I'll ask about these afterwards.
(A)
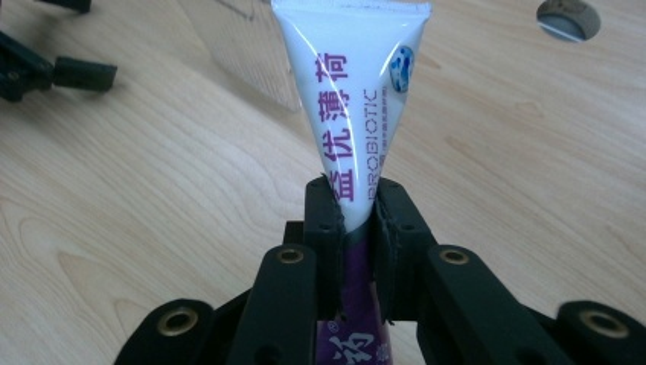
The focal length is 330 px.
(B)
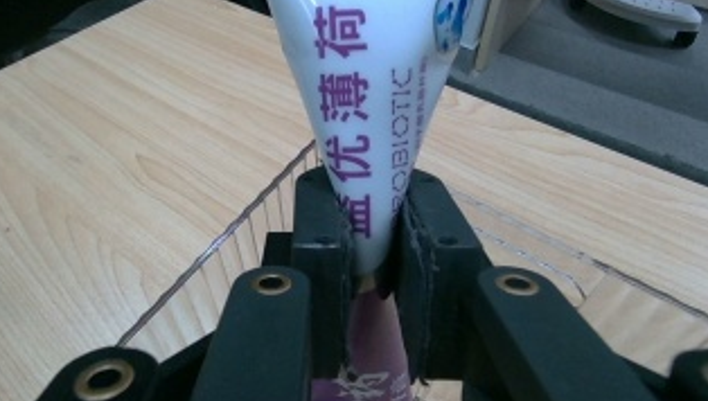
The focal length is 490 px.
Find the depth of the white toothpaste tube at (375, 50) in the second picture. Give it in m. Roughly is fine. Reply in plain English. Its depth is about 0.07 m.
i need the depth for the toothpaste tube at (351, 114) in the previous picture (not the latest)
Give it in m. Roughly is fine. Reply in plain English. Its depth is about 0.08 m.
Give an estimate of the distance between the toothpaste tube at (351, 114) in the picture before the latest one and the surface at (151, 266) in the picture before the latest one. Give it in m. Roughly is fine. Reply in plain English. Looks like 0.20 m.
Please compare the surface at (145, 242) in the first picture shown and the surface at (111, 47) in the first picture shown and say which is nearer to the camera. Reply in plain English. It's the surface at (145, 242) in the first picture shown.
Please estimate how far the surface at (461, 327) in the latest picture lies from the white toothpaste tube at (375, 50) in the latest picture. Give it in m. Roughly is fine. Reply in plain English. Around 0.05 m, point to point.
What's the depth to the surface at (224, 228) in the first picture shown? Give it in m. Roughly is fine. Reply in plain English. Its depth is about 0.23 m.
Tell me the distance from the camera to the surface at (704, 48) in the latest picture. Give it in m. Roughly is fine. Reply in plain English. The surface at (704, 48) in the latest picture sits about 1.52 m away.
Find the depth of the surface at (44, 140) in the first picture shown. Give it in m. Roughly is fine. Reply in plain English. Depth: 0.26 m.
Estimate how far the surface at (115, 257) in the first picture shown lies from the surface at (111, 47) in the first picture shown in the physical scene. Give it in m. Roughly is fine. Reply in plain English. Approximately 0.19 m.
